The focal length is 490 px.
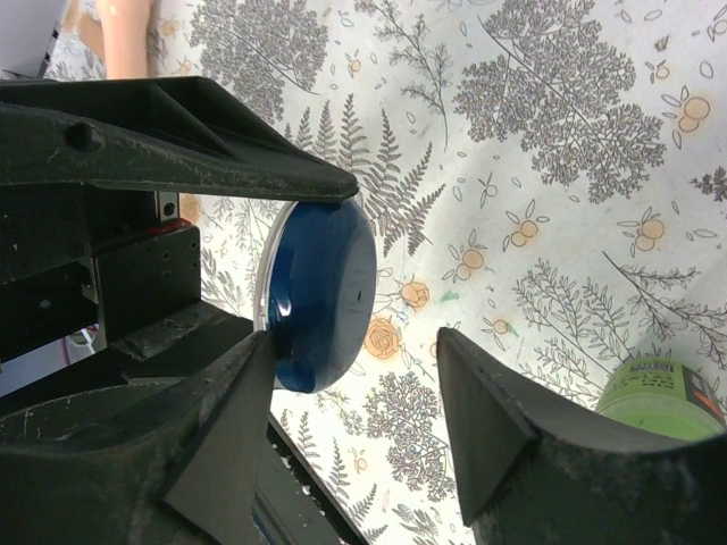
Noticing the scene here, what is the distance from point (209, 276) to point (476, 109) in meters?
0.253

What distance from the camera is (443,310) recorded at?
307mm

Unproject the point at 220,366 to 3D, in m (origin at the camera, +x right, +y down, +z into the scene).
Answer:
(-0.032, 0.021, 0.109)

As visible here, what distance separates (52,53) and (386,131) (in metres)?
0.450

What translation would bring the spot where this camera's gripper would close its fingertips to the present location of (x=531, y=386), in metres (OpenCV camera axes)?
(0.035, 0.002, -0.053)

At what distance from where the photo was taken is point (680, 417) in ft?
0.513

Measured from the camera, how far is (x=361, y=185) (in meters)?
0.335

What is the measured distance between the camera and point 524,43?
0.912ft

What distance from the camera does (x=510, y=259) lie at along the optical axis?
284 millimetres

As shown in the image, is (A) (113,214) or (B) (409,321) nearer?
(A) (113,214)

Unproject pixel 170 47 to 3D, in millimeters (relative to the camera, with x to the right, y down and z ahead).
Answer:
(-172, -202, 436)

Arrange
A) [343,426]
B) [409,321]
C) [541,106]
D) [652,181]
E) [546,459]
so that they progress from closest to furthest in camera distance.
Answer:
[546,459], [652,181], [541,106], [409,321], [343,426]

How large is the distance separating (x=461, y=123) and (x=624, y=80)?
0.287 feet

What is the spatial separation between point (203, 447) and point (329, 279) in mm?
84

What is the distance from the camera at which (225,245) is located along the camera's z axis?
1.329 feet

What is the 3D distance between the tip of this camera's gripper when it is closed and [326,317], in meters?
0.014

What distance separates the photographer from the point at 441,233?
1.005ft

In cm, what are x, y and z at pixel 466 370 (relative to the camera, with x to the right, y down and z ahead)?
(2.3, 2.2, 10.8)

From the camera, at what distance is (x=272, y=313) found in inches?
5.92

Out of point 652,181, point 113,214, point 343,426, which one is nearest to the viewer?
point 113,214

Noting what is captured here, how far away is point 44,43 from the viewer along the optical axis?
0.612 meters

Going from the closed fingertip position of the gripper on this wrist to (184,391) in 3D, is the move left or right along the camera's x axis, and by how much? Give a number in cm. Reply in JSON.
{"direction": "left", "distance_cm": 3.2}

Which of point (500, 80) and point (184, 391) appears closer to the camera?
point (184, 391)

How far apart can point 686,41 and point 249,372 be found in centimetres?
26.0

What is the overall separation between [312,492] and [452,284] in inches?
7.62

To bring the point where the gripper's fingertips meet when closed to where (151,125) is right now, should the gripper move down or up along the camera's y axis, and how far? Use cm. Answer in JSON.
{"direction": "up", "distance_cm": 7.2}

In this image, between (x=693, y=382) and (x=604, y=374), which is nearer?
(x=693, y=382)
